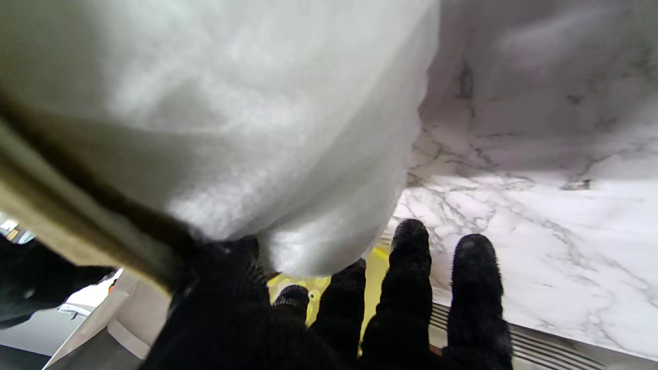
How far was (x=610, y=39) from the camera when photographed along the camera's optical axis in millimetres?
87

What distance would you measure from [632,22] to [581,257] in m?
0.159

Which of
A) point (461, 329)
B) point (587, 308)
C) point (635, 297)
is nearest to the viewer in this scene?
point (461, 329)

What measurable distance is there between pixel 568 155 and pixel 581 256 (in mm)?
99

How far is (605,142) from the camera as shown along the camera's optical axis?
114 mm

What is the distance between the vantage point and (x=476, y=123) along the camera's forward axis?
0.133 metres

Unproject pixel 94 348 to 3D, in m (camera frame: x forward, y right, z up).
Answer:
(0.720, -0.595, -0.395)

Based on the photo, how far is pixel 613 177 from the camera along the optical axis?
126mm

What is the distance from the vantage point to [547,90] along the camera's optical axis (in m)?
0.107

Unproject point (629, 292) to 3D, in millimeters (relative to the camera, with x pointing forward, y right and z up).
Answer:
(192, 216, -67)

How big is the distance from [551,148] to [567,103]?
25 mm

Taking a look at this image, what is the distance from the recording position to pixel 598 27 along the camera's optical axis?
0.086 meters

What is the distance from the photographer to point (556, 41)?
94 millimetres

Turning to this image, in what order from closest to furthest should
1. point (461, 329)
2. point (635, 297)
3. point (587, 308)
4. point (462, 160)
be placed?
point (461, 329), point (462, 160), point (635, 297), point (587, 308)

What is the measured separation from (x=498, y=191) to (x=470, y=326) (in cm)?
10.1

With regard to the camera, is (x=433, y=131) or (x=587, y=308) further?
(x=587, y=308)

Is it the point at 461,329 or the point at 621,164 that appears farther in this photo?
the point at 621,164

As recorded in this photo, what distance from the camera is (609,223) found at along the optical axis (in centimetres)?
14.9

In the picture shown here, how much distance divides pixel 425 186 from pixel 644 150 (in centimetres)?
10.0

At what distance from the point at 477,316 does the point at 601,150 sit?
0.093 m

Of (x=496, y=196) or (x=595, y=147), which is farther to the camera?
(x=496, y=196)

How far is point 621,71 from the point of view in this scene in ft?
0.303

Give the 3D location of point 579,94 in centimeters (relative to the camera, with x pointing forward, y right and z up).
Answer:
(10.4, 9.6, 3.8)
